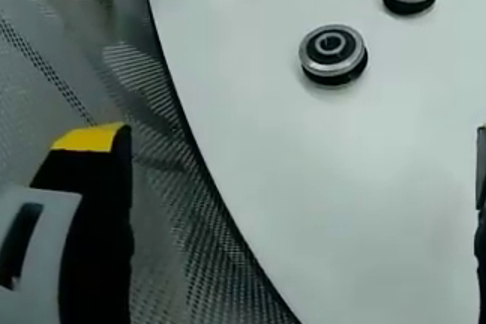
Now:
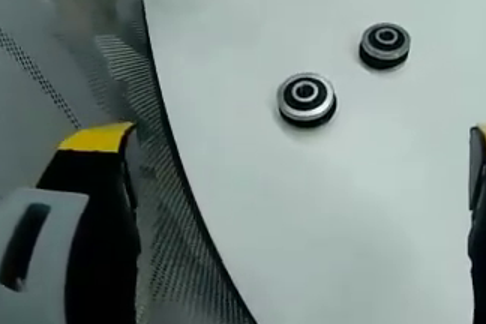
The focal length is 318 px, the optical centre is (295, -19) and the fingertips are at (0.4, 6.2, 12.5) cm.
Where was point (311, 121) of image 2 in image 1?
[339, 76]
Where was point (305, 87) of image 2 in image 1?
[330, 39]
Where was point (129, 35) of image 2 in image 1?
[134, 27]
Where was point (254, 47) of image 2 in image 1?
[267, 9]
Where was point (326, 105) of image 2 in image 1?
[355, 57]
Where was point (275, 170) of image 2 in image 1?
[303, 136]
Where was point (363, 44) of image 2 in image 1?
out of view
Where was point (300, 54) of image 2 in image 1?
[319, 10]
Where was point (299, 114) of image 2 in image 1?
[324, 69]
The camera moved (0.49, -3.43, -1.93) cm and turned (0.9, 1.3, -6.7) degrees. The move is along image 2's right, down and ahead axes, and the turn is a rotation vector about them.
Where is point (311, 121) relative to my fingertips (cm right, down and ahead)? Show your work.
In image 1: (339, 76)
Lens distortion: too large to triangulate
Depth by eye ≈ 20.4 cm
Right of the camera ≈ 1.1 cm
Down from the camera ≈ 9.7 cm
From the fingertips = (right, down, depth) − fingertips = (1.1, 9.7, 20.4) − (0.4, 6.2, 12.5) = (0.7, 3.5, 7.9) cm
Between the fingers? no
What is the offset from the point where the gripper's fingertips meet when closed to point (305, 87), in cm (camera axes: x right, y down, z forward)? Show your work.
In image 1: (330, 39)
Lens distortion: too large to triangulate
Depth by eye ≈ 22.1 cm
Right of the camera ≈ 0.7 cm
Down from the camera ≈ 7.7 cm
From the fingertips = (right, down, depth) − fingertips = (0.7, 7.7, 22.1) − (0.4, 6.2, 12.5) = (0.3, 1.5, 9.6) cm
Between the fingers? no
